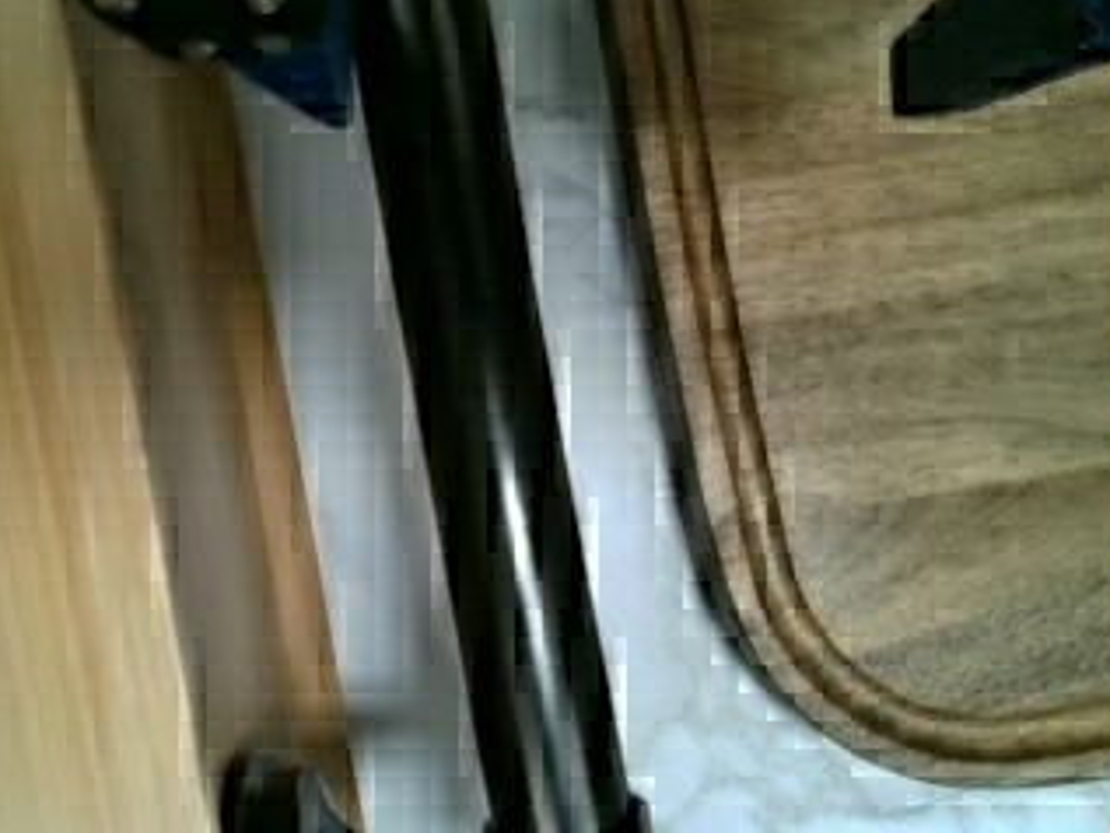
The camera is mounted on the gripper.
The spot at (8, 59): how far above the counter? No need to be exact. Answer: 126 mm
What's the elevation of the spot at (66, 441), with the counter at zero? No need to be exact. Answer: 126 mm
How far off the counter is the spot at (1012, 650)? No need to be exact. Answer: 18 mm
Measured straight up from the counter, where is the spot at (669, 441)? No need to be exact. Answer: 0 mm
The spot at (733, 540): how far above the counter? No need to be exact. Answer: 17 mm
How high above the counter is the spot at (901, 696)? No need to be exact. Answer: 17 mm
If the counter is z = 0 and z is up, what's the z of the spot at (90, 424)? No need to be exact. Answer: 126 mm
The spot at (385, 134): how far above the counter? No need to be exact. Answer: 85 mm
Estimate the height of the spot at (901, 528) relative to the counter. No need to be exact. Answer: 17 mm
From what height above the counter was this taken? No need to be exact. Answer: 245 mm
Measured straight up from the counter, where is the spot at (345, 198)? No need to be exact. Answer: 0 mm
